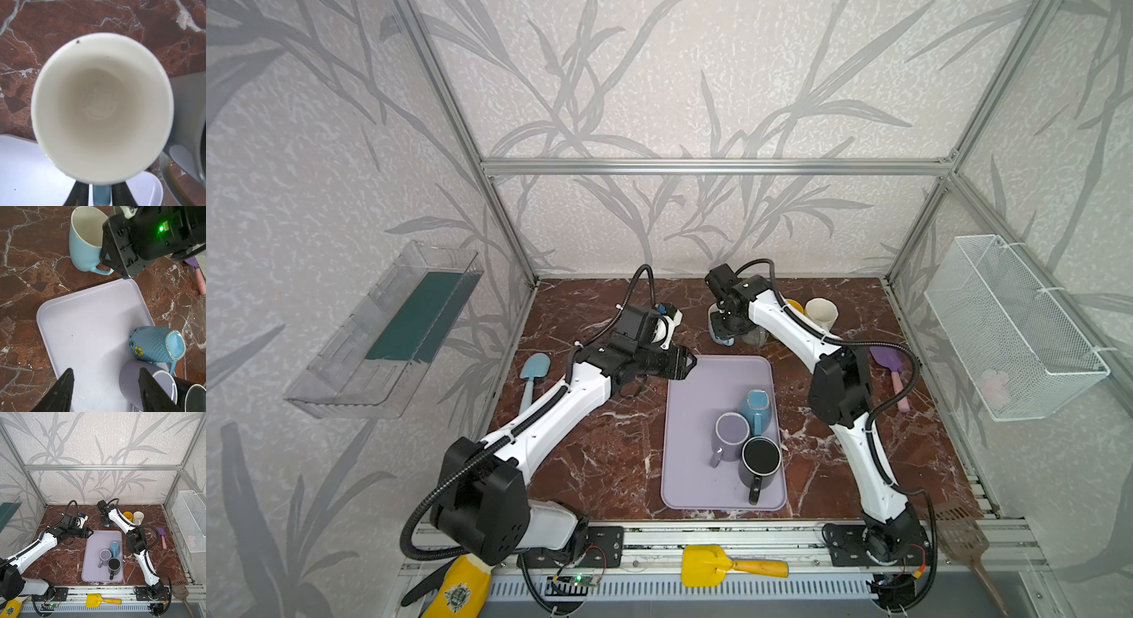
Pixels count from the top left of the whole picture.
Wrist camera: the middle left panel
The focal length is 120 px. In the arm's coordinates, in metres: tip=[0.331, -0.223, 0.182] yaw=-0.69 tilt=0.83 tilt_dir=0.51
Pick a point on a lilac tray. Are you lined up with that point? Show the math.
Lilac tray: pixel (85, 316)
Going straight down, the gripper lands at: (75, 357)
Offset right in the picture ≈ 0.015 m
Offset up in the picture ≈ 0.084 m
Picture right, in the arm's axes = (cos(yaw), sin(yaw)) = (cos(-0.69), sin(-0.69)) = (0.771, -0.637)
Picture up, in the arm's axes = (-sin(yaw), cos(yaw)) = (0.637, 0.771)
Move = offset right * picture right + offset up * picture up = 0.015 * (0.771, -0.637) + 0.084 * (0.637, 0.771) = (0.065, 0.055) m
New position = tip + move = (0.331, -0.223) + (0.065, 0.055) = (0.396, -0.168) m
Distance to move = sqrt(0.065^2 + 0.055^2) = 0.085 m
Lined up (within 0.02 m)? 0.085 >= 0.02, so no
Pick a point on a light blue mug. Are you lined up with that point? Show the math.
Light blue mug: pixel (83, 246)
Going straight down, the gripper lands at: (75, 357)
Offset right in the picture ≈ -0.013 m (as if seen from straight overhead; perspective puts the point's pixel right of the landing spot)
Offset up in the picture ≈ 0.180 m
Picture right, in the arm's axes = (cos(yaw), sin(yaw)) = (cos(-0.69), sin(-0.69)) = (0.771, -0.637)
Picture up, in the arm's axes = (-sin(yaw), cos(yaw)) = (0.637, 0.771)
Move = offset right * picture right + offset up * picture up = -0.013 * (0.771, -0.637) + 0.180 * (0.637, 0.771) = (0.105, 0.147) m
New position = tip + move = (0.331, -0.223) + (0.105, 0.147) = (0.436, -0.076) m
Distance to move = sqrt(0.105^2 + 0.147^2) = 0.181 m
Lined up (within 0.02 m)? 0.181 >= 0.02, so no
